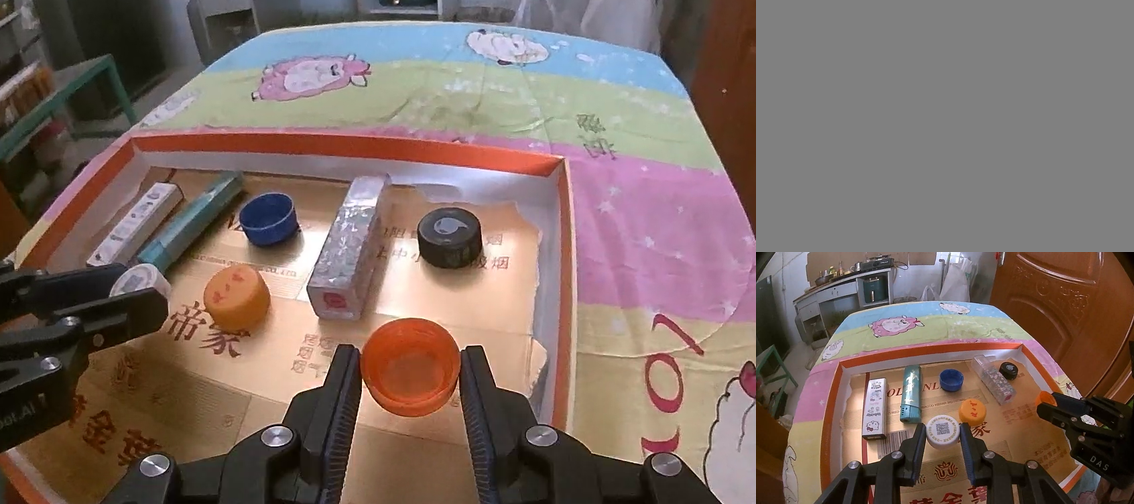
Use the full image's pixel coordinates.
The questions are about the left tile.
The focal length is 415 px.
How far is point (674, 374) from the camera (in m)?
0.146
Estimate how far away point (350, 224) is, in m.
0.182
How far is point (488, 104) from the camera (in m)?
0.298
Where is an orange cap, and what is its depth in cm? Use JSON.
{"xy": [411, 376], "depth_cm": 11.6}
